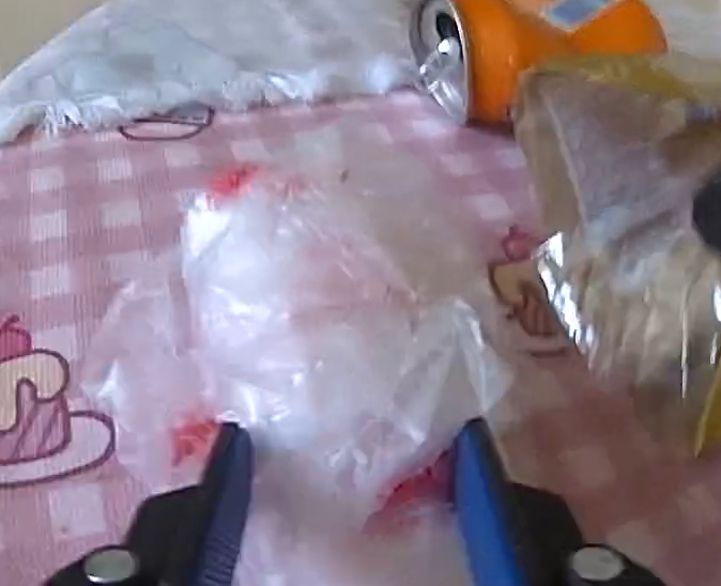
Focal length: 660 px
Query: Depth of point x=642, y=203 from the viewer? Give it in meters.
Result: around 0.153 m
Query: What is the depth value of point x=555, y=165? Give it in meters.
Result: around 0.158 m
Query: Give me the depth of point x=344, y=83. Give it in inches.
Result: around 10.2 in
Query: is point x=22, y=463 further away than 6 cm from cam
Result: yes
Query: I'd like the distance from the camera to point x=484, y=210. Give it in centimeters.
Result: around 21.9 cm
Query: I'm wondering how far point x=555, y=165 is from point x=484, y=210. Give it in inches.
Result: around 2.4 in
